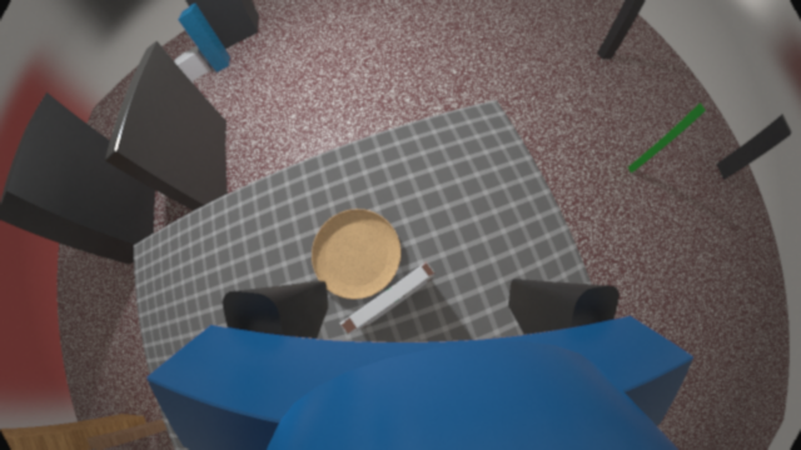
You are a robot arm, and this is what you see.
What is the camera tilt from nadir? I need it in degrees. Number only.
17
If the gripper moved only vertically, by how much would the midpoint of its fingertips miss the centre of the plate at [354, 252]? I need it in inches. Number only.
5
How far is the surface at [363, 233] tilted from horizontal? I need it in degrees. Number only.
0
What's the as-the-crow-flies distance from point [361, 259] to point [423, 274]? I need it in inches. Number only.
6
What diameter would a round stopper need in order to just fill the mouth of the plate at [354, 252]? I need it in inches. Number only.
6
